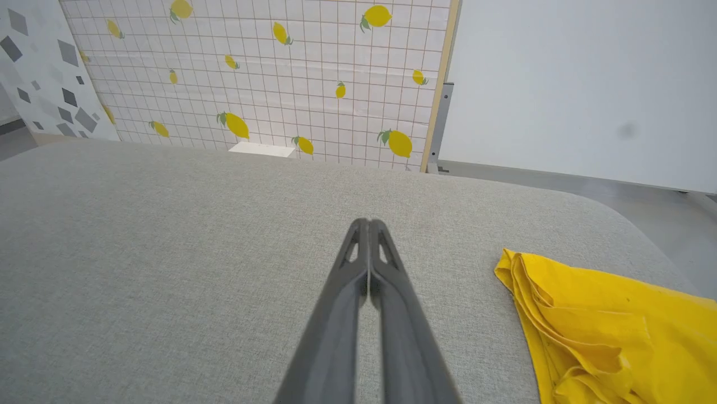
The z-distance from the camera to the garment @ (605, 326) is 197 millimeters.
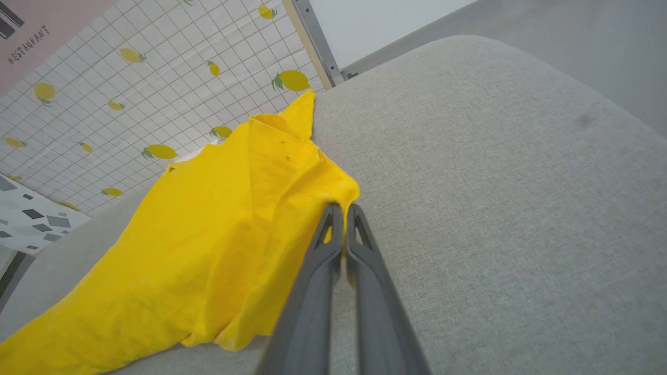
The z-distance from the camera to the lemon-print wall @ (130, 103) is 838 millimeters.
